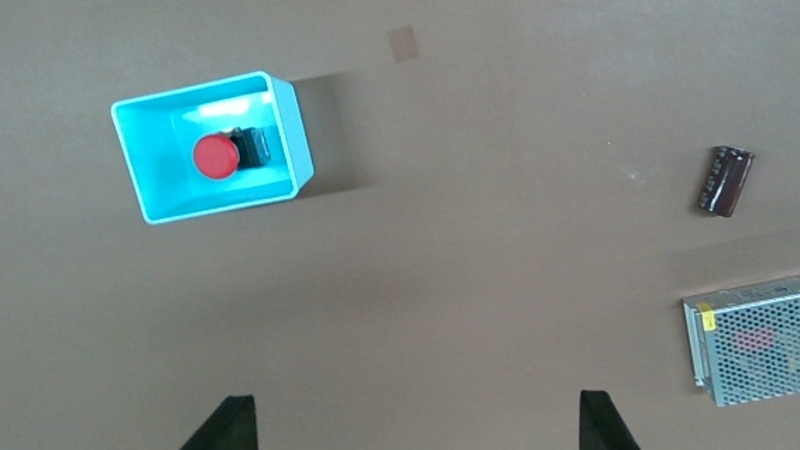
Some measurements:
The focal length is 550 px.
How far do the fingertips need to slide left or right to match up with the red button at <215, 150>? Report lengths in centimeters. Left 19 cm.
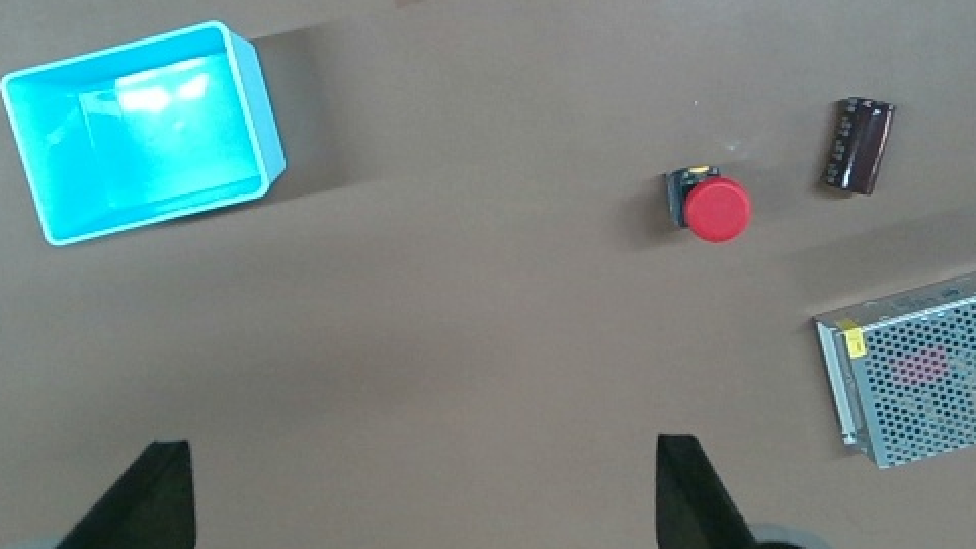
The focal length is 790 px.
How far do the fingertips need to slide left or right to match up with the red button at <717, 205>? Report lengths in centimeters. Right 15 cm.
